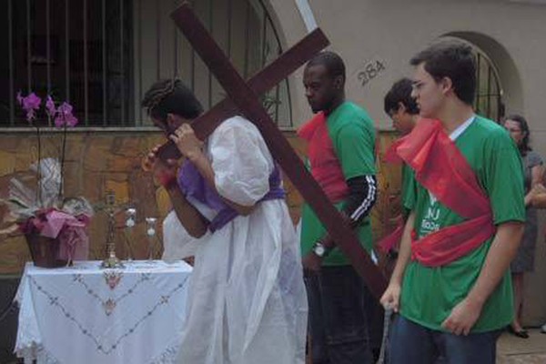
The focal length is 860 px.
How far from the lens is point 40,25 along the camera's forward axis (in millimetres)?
8742

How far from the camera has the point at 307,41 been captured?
3031mm

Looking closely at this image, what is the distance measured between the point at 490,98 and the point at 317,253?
4453 millimetres

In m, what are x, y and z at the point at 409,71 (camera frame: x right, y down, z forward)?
(1.05, -0.85, 6.58)

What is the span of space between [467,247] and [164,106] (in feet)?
4.08

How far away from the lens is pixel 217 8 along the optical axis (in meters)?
7.81

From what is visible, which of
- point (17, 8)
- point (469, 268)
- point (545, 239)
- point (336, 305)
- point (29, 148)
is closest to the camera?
point (469, 268)

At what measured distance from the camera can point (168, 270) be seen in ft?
15.1

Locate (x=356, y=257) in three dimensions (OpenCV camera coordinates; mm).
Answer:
(303, 273, 3127)

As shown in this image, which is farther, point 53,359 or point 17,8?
point 17,8

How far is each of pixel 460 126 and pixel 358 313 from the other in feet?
4.35

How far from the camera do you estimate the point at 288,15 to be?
20.9ft

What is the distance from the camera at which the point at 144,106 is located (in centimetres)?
331

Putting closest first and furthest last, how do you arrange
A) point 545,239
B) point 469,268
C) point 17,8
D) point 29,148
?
point 469,268
point 29,148
point 545,239
point 17,8

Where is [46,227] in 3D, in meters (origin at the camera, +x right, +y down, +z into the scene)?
(-1.18, 0.23, 4.47)

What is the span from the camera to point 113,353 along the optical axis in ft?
14.7

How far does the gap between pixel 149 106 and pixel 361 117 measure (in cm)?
101

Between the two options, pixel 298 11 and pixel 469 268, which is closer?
pixel 469 268

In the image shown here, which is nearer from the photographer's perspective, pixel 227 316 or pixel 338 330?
pixel 227 316

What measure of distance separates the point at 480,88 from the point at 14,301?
14.9 feet

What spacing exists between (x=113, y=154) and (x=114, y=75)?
2.09 m

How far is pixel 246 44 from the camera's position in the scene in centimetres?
707

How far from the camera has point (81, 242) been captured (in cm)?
465
